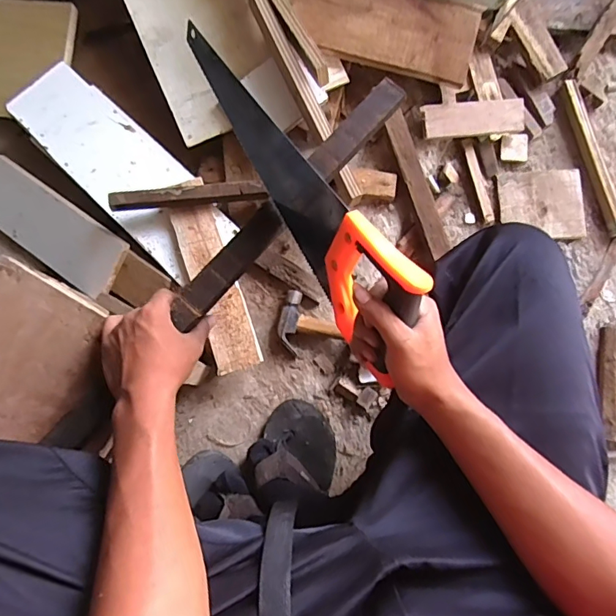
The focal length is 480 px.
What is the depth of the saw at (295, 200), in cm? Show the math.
Edge pixels: (186, 37), (429, 293)
Real span ≈ 36.2 cm
Span in the image = √((429 - 186)² + (293 - 37)²) = 353 px
Distance = focal length × real span / span in the image = 480 × 36.2 / 353 = 49.2 cm
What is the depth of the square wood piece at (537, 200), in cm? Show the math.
Edge pixels: (499, 204), (583, 204)
Real span ≈ 14.0 cm
Span in the image = 583 - 499 = 84 px
Distance = focal length × real span / span in the image = 480 × 14.0 / 84 = 80.0 cm
